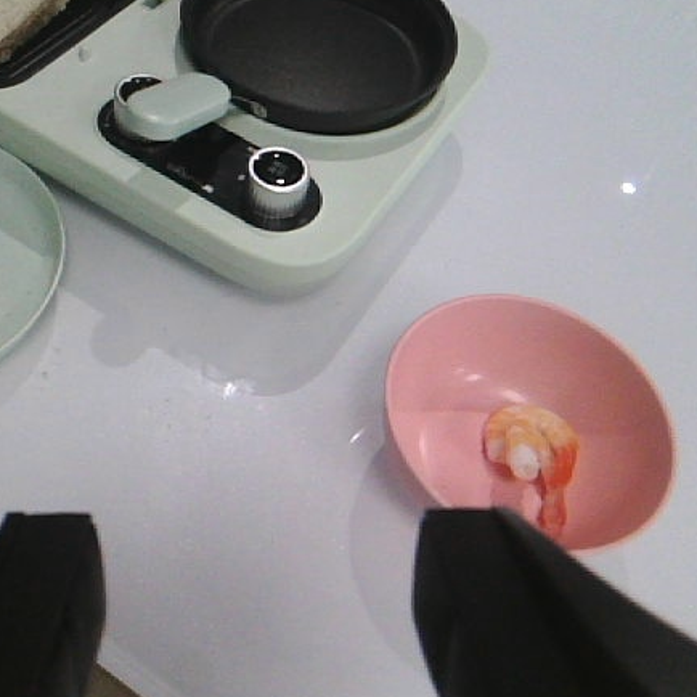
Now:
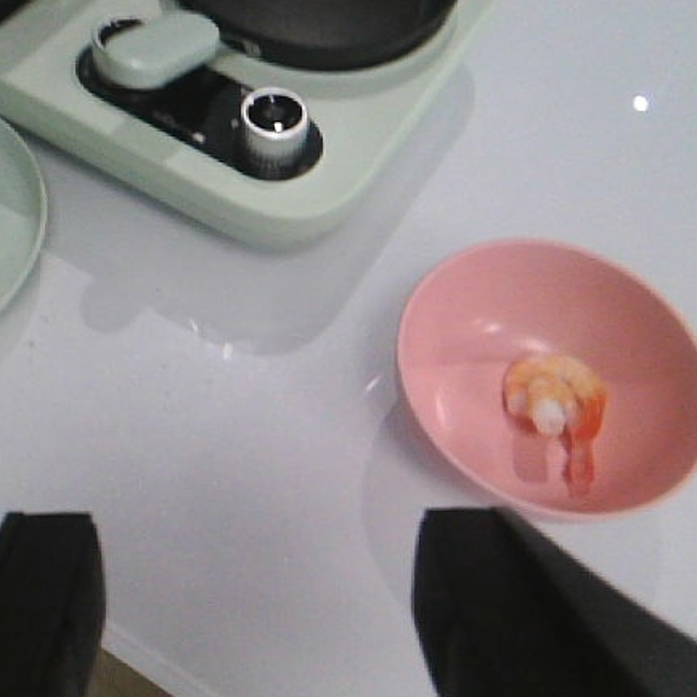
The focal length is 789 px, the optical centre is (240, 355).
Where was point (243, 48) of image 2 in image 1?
[251, 110]
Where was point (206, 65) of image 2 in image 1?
[217, 122]
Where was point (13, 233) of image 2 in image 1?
[31, 270]
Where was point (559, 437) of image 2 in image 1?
[534, 483]
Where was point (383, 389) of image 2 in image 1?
[371, 432]
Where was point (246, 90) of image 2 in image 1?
[253, 148]
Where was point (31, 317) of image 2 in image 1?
[44, 348]
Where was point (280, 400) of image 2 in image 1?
[274, 436]
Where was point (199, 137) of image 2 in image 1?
[209, 188]
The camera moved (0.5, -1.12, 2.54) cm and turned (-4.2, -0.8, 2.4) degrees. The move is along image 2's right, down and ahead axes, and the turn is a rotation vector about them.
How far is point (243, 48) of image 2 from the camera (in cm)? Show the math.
In image 1: (251, 110)
Lens distortion: small
With the camera's turn undone = (251, 110) rotated by (4.2, 0.8, -2.4) degrees = (251, 44)
Parallax in x = 251 − 243 = 8 px, too small to triangulate
Depth by eye ≈ 40.1 cm
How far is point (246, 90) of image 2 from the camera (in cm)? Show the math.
In image 1: (253, 148)
Lens distortion: small
With the camera's turn undone = (253, 148) rotated by (4.2, 0.8, -2.4) degrees = (254, 84)
Parallax in x = 254 − 246 = 8 px, too small to triangulate
Depth by eye ≈ 39.2 cm
